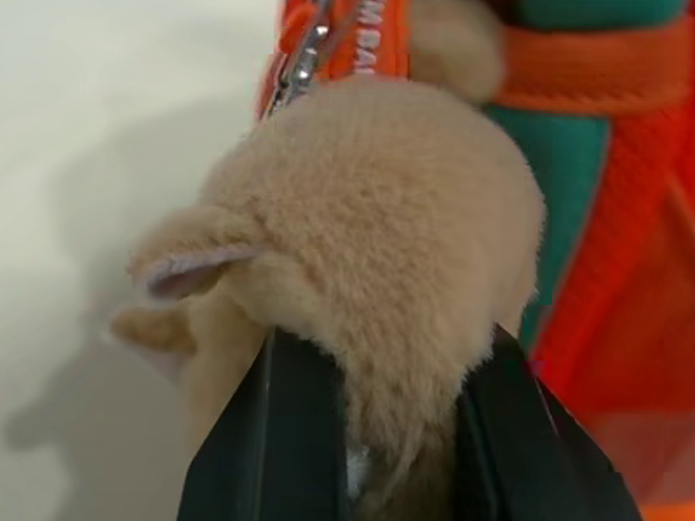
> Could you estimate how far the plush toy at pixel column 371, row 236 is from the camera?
~7.4 cm
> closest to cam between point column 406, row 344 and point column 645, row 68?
Point column 406, row 344
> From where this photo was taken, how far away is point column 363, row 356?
~7.0 cm
